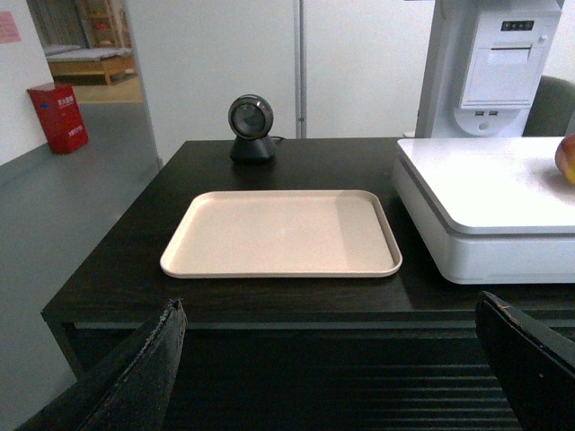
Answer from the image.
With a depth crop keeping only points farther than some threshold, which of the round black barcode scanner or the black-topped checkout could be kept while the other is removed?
the round black barcode scanner
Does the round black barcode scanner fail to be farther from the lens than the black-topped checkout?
no
